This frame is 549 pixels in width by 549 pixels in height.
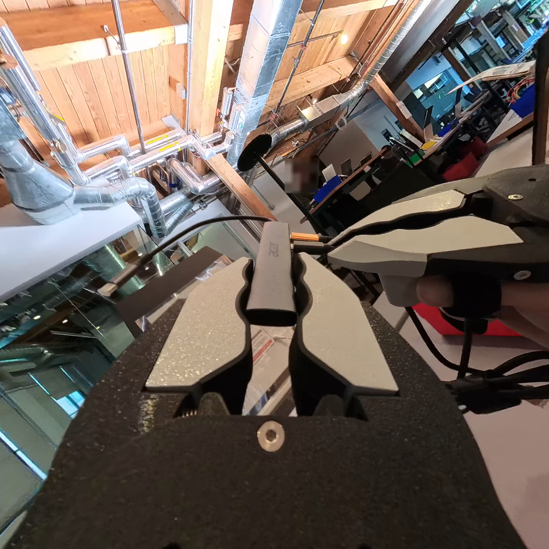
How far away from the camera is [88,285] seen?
4143mm

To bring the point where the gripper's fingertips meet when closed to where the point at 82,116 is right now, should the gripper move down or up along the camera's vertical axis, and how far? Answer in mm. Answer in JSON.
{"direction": "up", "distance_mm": 1623}

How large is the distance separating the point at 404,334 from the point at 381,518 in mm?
601

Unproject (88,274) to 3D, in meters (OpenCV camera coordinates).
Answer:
(-3.024, 0.007, 3.739)

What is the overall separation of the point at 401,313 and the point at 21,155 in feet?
8.758

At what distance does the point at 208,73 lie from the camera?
91.42 inches

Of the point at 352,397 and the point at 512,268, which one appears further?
the point at 512,268

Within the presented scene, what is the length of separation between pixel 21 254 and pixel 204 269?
109.63 inches

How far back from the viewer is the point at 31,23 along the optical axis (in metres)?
1.573

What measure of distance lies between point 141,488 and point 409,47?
7237 mm

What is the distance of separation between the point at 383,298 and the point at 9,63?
89.40 inches

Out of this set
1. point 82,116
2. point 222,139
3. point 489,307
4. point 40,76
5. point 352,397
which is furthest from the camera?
point 222,139

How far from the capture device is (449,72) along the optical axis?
4.967 metres

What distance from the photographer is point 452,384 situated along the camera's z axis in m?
0.140

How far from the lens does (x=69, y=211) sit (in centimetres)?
233.3

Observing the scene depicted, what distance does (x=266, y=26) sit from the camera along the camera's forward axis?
205.5cm

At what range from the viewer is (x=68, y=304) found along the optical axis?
431.7 centimetres

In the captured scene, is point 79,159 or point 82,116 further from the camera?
point 82,116

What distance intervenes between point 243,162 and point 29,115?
1.443 metres

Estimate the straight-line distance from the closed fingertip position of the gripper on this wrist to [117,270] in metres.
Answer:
4.948

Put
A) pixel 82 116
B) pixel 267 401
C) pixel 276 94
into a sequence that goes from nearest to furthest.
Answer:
pixel 267 401 < pixel 82 116 < pixel 276 94

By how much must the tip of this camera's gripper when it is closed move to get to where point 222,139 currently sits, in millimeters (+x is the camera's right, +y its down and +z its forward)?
(-764, -1953, 3215)

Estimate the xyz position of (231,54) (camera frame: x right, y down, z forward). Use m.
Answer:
(-0.558, -2.831, 2.968)

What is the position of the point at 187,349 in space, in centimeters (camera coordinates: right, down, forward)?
(-2.7, 2.4, 7.2)

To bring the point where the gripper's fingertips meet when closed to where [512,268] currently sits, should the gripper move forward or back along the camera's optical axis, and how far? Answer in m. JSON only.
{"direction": "back", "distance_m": 0.039}

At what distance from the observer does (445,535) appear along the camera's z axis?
3.8 cm

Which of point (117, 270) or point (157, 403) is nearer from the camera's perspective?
point (157, 403)
